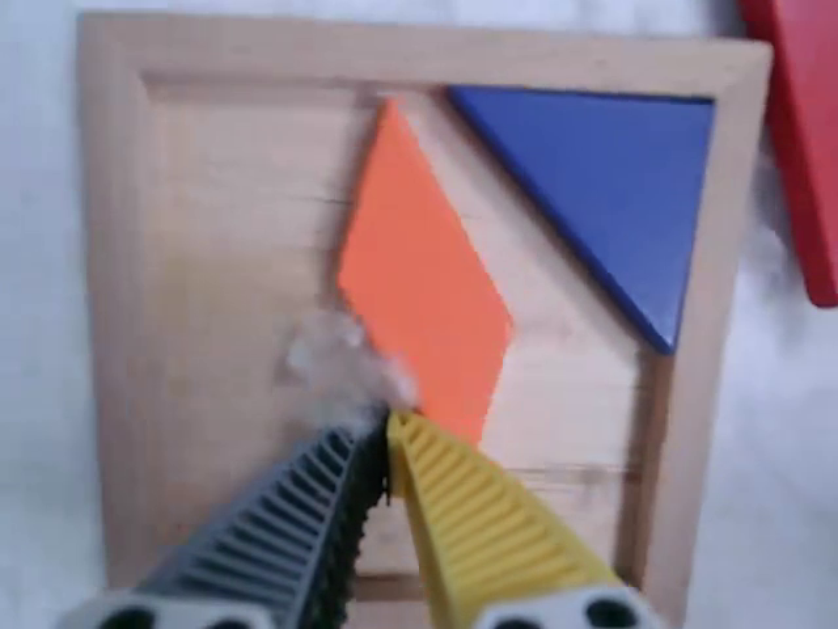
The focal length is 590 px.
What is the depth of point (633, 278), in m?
0.113
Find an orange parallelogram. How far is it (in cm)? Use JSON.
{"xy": [422, 307], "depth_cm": 11.6}
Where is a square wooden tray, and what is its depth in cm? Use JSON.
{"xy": [113, 262], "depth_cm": 11.3}
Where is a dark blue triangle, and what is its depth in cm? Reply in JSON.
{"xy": [597, 185], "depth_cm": 11.0}
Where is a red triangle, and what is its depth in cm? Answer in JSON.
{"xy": [800, 131], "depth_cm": 10.8}
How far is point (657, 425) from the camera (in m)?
0.122
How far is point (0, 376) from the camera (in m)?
0.116
